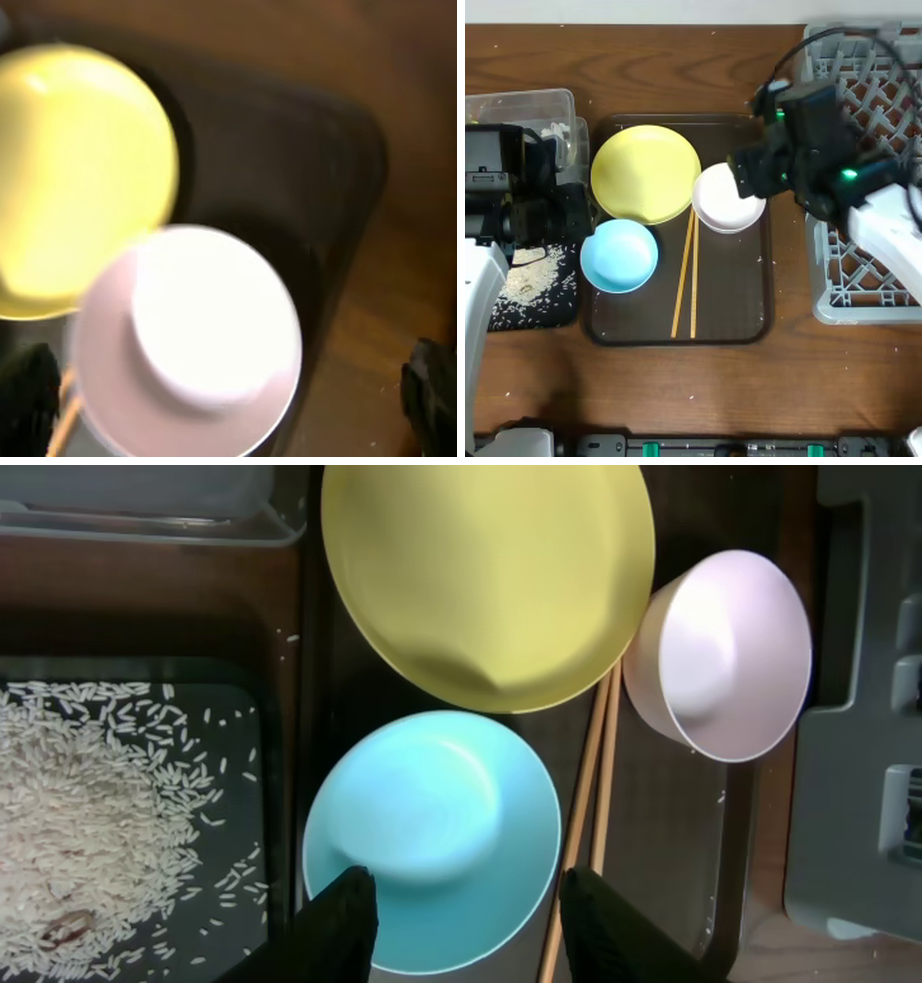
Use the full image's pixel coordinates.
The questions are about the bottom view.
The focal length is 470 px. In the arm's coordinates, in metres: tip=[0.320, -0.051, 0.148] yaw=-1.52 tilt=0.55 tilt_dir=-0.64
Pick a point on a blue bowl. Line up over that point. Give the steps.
Blue bowl: at (434, 831)
Where the gripper would land: (354, 781)
Gap right in the image ≈ 0.043 m
Gap up in the image ≈ -0.029 m
Image right, in the arm's axes = (cos(yaw), sin(yaw)) = (cos(-1.52), sin(-1.52)) = (0.051, -0.999)
Image up, in the arm's axes = (-sin(yaw), cos(yaw)) = (0.999, 0.051)
Move = gap right × image right + gap up × image up = 0.043 × (0.051, -0.999) + (-0.029) × (0.999, 0.051) = (-0.027, -0.044) m
Goal = tip + move = (0.320, -0.051) + (-0.027, -0.044) = (0.293, -0.095) m
Distance to move = √((-0.027)² + (-0.044)²) = 0.052 m
Already lined up (within 0.02 m)? 0.052 ≥ 0.02, so no
